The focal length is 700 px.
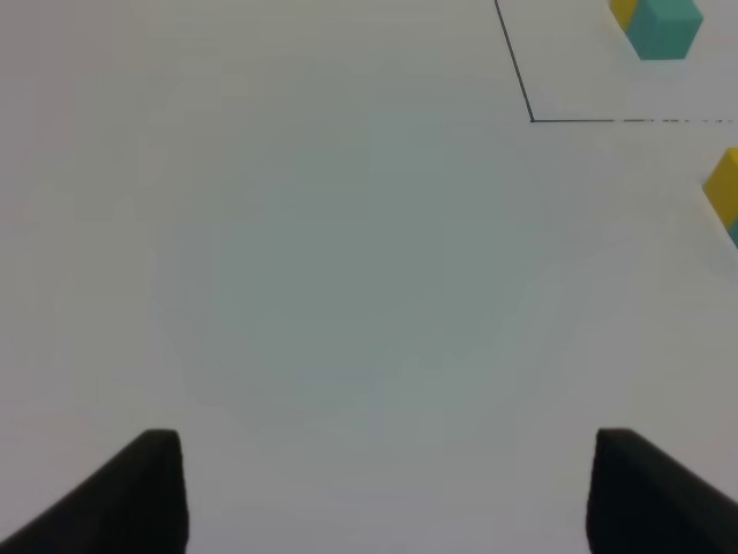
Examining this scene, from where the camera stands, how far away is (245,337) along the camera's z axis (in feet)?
1.14

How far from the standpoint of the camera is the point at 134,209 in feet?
1.30

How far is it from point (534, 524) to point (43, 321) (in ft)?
1.00

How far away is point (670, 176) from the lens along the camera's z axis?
0.44 meters

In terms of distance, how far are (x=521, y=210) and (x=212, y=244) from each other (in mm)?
180

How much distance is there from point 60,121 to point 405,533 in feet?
1.07

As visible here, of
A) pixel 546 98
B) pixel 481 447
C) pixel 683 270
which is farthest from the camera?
pixel 546 98

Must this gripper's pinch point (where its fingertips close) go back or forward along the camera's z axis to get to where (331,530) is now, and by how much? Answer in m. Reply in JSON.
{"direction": "forward", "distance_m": 0.168}

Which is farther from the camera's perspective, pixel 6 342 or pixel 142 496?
pixel 6 342

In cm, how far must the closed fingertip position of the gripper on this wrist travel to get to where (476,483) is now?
19.8

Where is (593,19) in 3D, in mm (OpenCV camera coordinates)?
(167, -201, 543)

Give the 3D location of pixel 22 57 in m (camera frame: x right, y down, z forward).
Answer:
(-0.238, -0.151, 0.476)

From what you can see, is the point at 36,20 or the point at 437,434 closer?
the point at 437,434

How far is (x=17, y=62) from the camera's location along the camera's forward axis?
472 millimetres

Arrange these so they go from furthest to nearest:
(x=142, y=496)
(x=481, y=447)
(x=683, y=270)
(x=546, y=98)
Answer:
(x=546, y=98) > (x=683, y=270) > (x=481, y=447) > (x=142, y=496)

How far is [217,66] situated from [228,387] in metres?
0.25

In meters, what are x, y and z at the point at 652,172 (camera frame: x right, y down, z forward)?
(0.173, -0.068, 0.441)

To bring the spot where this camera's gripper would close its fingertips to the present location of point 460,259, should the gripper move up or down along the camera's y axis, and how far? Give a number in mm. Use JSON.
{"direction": "up", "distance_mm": 42}

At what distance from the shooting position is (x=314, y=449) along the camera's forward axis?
0.31 m

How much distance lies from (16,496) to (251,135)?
9.66 inches

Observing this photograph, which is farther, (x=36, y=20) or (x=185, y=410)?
(x=36, y=20)

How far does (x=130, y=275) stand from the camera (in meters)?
0.37

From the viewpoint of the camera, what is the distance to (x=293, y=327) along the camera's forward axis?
0.35 metres

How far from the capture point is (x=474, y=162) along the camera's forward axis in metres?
0.44

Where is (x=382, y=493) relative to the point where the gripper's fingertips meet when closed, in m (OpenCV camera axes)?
(0.000, 0.061, 0.179)

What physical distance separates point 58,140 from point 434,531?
0.32 m

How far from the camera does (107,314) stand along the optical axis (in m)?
0.35
